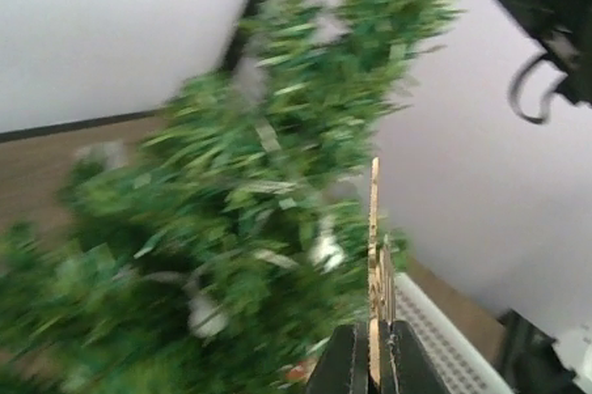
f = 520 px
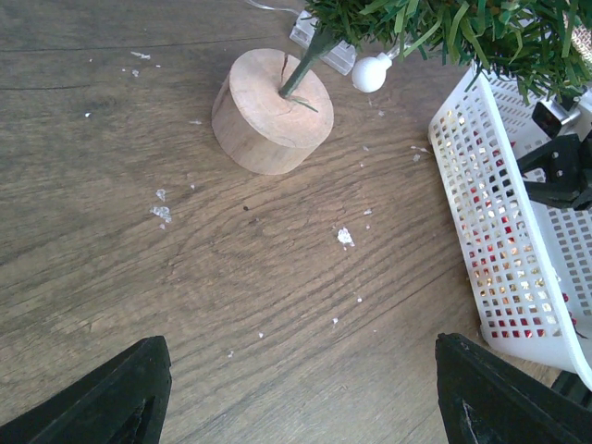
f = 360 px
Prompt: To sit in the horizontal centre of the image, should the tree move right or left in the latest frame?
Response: Left

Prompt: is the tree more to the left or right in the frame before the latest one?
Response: Left

